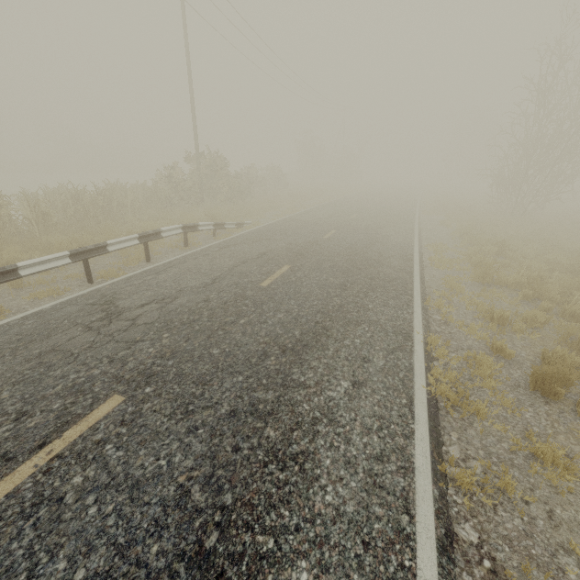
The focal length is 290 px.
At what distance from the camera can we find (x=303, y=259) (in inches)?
371

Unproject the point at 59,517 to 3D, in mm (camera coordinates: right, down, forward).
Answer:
(-1949, 1916, 2473)

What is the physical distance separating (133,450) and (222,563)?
56.8 inches

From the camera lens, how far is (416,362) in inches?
192

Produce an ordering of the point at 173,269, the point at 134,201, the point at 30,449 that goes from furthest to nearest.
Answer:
the point at 134,201 → the point at 173,269 → the point at 30,449

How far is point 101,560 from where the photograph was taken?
2228mm

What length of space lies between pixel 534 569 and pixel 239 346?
159 inches

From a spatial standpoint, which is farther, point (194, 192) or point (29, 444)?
point (194, 192)

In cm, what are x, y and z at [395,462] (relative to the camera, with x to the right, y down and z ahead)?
(114, 188, 319)

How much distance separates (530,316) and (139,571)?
779 centimetres

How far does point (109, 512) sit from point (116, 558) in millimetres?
384

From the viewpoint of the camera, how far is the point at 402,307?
6.74 meters

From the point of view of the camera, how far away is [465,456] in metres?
3.48

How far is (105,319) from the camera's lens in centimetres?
551

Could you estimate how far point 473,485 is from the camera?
10.4ft

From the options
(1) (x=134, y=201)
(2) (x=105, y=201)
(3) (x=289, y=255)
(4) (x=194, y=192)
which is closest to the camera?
(3) (x=289, y=255)

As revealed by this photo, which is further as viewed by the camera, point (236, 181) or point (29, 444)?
point (236, 181)

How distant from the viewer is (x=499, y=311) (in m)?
6.52

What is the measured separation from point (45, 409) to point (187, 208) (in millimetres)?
15703

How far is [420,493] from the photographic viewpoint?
2.92m

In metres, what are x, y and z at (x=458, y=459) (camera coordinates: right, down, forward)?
(1.97, 1.98, 3.44)

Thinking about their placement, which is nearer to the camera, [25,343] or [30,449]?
[30,449]
